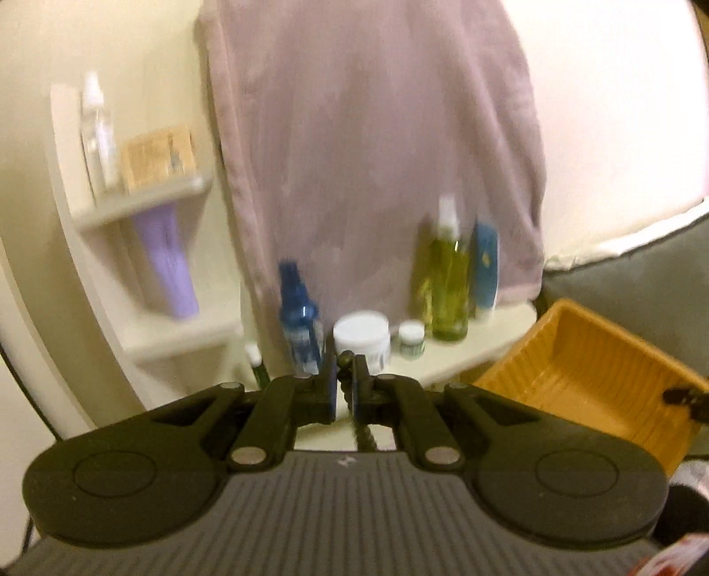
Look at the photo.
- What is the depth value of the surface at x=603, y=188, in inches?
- The surface at x=603, y=188 sits about 20.8 in away.
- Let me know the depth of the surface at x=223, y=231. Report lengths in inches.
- Maybe 12.7 in.
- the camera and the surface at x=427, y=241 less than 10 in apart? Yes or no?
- no
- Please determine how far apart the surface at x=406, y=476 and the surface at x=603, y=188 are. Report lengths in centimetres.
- About 75.3 cm, straight-line.
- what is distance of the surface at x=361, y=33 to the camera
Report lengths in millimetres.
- Maybe 276 mm.
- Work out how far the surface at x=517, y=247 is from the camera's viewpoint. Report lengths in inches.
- Somewhere near 16.9 in.
